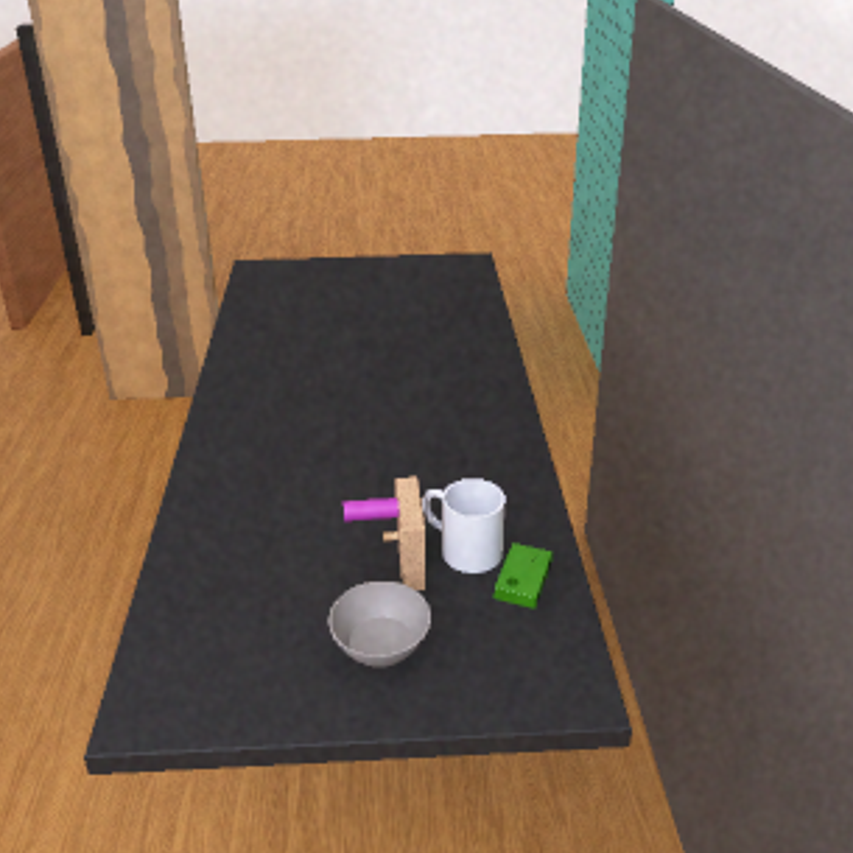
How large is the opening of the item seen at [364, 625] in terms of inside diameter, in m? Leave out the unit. 0.108
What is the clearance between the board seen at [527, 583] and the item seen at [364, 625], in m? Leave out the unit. 0.097
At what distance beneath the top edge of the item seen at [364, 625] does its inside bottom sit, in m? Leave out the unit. 0.036
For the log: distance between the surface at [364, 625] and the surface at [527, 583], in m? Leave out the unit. 0.197
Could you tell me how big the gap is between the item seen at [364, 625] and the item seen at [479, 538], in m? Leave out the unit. 0.094
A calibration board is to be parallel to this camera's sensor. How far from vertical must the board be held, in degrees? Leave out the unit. 34
